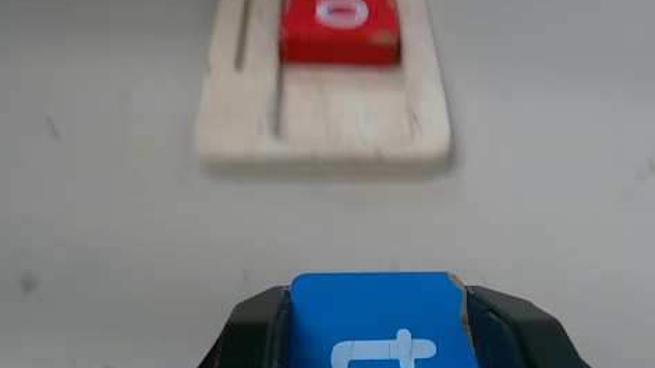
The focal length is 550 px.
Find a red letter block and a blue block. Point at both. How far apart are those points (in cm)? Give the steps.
Red letter block: pixel (337, 23), depth ≈ 14.4 cm
Blue block: pixel (383, 365), depth ≈ 8.8 cm
Gap in the image plane ≈ 7.8 cm
Depth gap = 14.4 - 8.8 = 5.6 cm
Straight-line distance = sqrt(gap in the image plane^2 + depth gap^2) = sqrt(7.8^2 + 5.6^2) = 9.6 cm
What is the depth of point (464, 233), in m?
0.118
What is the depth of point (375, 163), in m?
0.127
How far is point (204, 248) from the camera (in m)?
0.115
